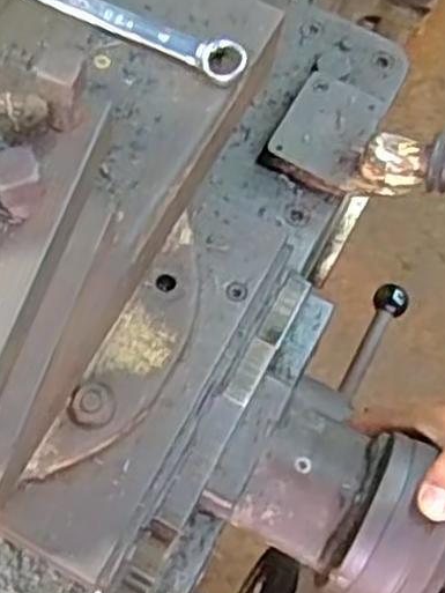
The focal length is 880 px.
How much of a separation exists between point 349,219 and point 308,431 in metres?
0.251

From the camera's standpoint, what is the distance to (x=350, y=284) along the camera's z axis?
153.7 cm

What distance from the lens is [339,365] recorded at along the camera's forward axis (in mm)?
1491

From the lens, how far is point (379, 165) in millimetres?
555

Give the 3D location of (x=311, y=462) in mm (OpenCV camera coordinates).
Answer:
(48, 91, 495)

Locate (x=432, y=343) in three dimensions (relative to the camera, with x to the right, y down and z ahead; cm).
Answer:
(35.0, 7.8, 151.2)

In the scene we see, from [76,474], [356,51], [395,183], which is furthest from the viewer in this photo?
[356,51]

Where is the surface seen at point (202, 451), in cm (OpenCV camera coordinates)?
(-1.1, 8.4, 48.5)

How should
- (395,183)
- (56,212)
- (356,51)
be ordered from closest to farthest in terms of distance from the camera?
1. (56,212)
2. (395,183)
3. (356,51)

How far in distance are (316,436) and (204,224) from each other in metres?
0.136

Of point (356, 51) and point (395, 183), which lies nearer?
point (395, 183)

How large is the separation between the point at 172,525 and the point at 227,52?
0.828ft

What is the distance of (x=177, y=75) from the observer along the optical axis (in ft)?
1.511

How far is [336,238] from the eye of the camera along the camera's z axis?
0.712 m

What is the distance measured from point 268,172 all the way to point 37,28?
187 mm

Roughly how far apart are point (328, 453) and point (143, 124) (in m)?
0.209

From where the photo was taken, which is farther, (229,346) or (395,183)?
(395,183)

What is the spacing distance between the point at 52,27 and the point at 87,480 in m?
0.238

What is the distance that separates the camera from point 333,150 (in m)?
0.570

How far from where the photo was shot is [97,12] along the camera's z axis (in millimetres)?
469

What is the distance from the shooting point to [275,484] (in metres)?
0.491

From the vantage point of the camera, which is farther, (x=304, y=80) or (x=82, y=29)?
(x=304, y=80)

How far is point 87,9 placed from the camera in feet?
1.541
